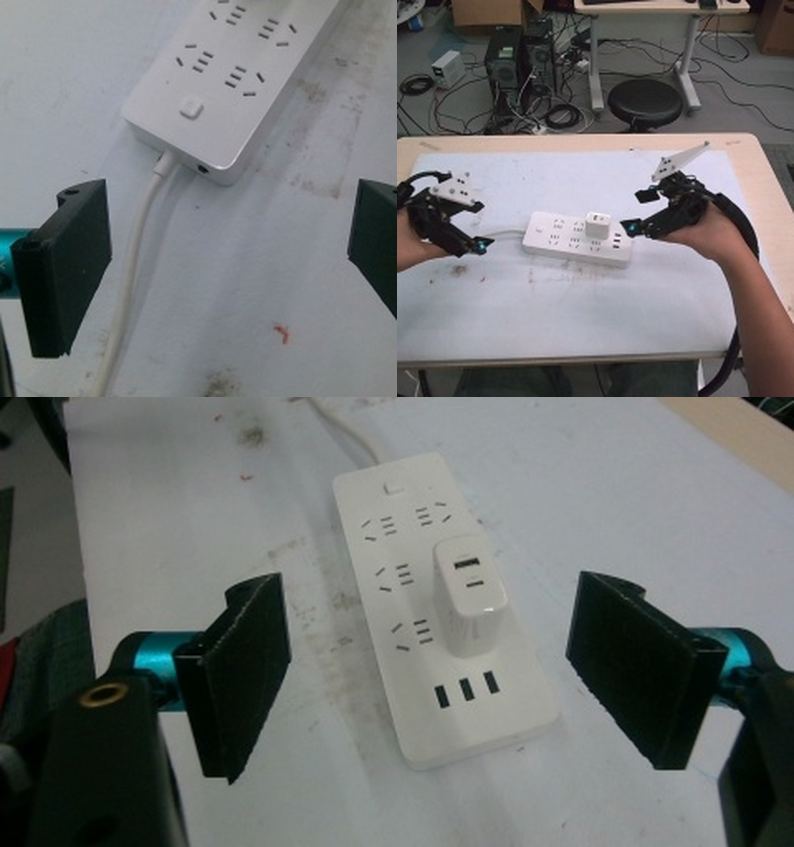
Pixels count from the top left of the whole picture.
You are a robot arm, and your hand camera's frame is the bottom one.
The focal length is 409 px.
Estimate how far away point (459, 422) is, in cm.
36.8
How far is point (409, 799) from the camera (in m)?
0.22
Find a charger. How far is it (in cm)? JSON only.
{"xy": [465, 592], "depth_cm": 20.5}
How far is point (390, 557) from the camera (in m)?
0.27
